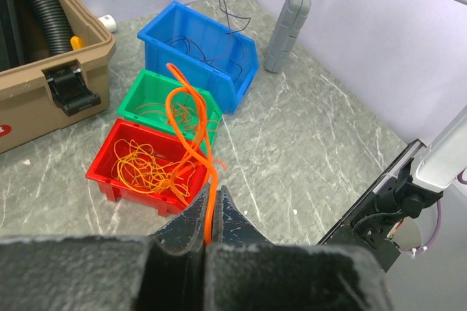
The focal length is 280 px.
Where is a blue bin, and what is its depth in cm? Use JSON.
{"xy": [190, 41], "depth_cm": 67.8}
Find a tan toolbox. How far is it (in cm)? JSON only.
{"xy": [8, 98], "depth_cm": 38.7}
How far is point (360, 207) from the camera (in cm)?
61.4
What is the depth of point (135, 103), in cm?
54.7
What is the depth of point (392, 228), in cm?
60.2
